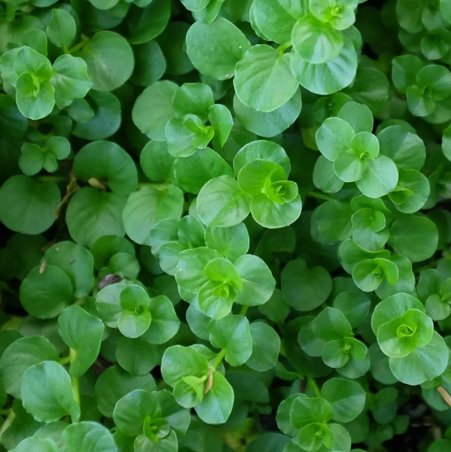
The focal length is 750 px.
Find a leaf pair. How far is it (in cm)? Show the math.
Pixel: (223, 280)
Opposite edges: (176, 272), (273, 288)
Span in pixels = √((273 - 176)² + (288 - 272)²) = 98 px
True span ≈ 3.0 cm
Distance = focal length · true span / span in pixels = 750 · 3.0 / 98 = 23.0 cm
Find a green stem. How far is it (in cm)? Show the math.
Pixel: (75, 379)
Opposite edges: (71, 348), (77, 420)
Span in pixels = √((77 - 71)² + (420 - 348)²) = 72 px
True span ≈ 2.3 cm
Distance = focal length · true span / span in pixels = 750 · 2.3 / 72 = 24.0 cm
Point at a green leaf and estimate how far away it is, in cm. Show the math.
Pixel: (81, 337)
Opposite edges: (76, 305), (85, 372)
Span in pixels = √((85 - 76)² + (372 - 305)²) = 68 px
True span ≈ 2.1 cm
Distance = focal length · true span / span in pixels = 750 · 2.1 / 68 = 23.2 cm
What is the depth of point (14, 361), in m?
0.246
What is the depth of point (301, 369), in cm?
26.4
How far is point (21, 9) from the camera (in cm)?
27.0
